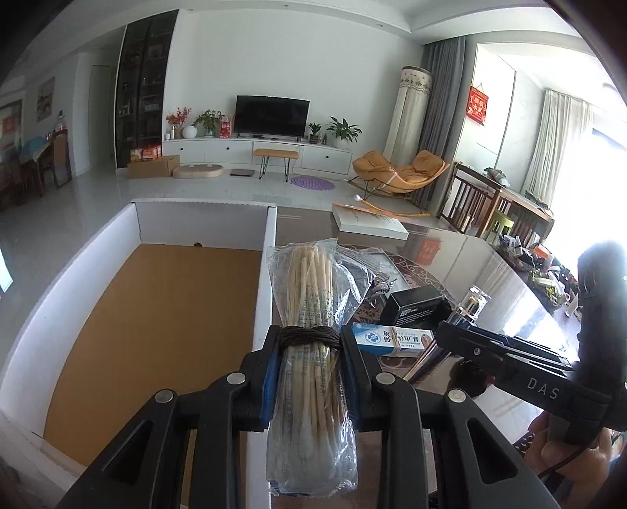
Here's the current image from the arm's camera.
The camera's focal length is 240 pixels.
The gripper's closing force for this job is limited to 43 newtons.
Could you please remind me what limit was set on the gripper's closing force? 43 newtons
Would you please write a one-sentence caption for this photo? A black gripper holds a clear plastic package of thin sticks beside an open white box in a bright living room.
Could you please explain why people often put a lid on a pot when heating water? A lid traps heat and steam, so the water warms up faster and uses less energy.
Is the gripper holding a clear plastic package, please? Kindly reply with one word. Yes
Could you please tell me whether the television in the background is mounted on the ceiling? No, the television is standing on a low white cabinet.
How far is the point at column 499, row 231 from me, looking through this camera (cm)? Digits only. 186
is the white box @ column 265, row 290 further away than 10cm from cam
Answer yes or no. Yes.
